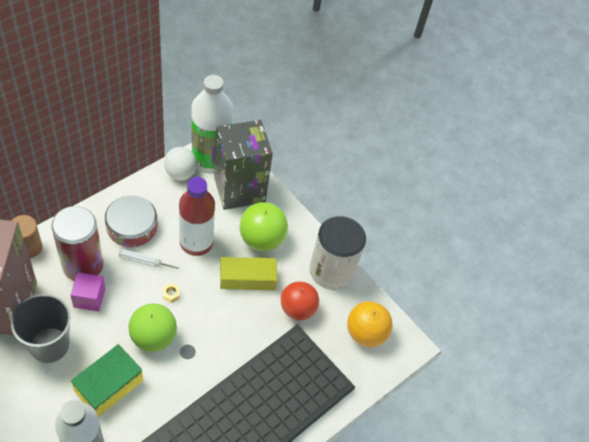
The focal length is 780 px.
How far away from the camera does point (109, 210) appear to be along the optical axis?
124.5cm

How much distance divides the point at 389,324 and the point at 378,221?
1.20 meters

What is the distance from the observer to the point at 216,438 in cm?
107.9

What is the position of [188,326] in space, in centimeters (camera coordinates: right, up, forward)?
(-16.3, -16.2, 118.5)

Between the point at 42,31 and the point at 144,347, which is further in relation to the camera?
the point at 42,31

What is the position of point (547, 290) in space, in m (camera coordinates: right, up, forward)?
(0.729, -0.201, 2.281)

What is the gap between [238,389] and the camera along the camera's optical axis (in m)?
1.12

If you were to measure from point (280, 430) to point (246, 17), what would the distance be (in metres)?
1.99

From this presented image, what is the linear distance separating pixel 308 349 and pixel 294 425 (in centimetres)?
12.1

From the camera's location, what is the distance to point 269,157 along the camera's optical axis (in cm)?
122.4

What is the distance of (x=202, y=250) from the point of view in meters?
1.25

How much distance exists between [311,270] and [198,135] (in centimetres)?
29.0

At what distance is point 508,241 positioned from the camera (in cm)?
236.3

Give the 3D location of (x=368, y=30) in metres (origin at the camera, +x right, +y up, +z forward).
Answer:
(0.267, 0.685, 2.816)

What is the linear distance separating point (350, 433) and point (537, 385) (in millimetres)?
534

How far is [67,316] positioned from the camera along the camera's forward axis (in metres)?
1.09

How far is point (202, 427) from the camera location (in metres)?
1.08

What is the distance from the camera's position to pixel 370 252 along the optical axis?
2.28 m

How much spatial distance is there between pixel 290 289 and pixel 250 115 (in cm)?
142.3
